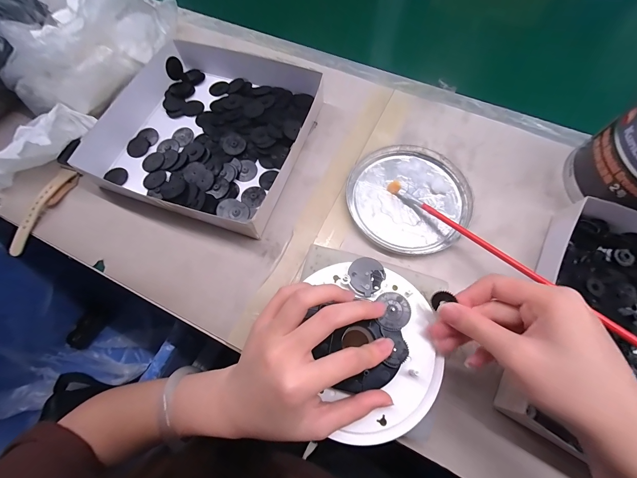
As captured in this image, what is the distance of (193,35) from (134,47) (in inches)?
3.87

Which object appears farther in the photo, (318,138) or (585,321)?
(318,138)

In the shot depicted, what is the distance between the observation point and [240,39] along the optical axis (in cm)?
41.3

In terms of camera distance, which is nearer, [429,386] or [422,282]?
[429,386]

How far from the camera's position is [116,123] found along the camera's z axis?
1.041 feet

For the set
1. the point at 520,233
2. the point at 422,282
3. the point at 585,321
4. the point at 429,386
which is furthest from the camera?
the point at 520,233

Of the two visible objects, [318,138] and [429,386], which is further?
[318,138]

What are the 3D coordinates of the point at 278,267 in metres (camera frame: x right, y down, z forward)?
(-0.040, 0.029, 0.281)

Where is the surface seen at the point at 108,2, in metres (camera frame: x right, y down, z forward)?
(-0.229, -0.258, 0.307)

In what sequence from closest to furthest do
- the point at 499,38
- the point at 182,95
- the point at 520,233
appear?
the point at 520,233, the point at 182,95, the point at 499,38

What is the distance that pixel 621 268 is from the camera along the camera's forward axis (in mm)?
259

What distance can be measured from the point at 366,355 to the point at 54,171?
1.296 ft

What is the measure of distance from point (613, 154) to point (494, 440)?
0.271 metres

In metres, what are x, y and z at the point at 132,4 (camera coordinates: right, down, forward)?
(-0.225, -0.284, 0.340)

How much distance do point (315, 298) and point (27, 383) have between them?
0.846 metres

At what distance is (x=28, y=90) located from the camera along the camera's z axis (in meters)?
0.313

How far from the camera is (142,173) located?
32.1 cm

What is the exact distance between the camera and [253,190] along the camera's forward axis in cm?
31.2

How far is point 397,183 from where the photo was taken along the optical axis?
30.5cm

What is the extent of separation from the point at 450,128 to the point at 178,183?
0.323 meters

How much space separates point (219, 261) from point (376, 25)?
0.780 m

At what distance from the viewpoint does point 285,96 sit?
0.349 m

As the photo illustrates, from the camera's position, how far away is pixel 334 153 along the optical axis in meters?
0.327
